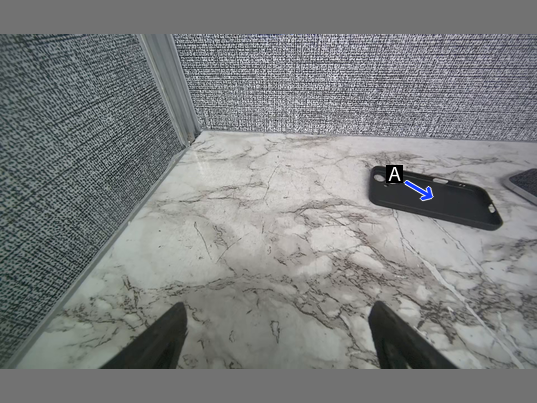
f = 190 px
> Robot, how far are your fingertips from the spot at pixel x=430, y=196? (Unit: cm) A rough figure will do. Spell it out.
Twenty-nine centimetres.
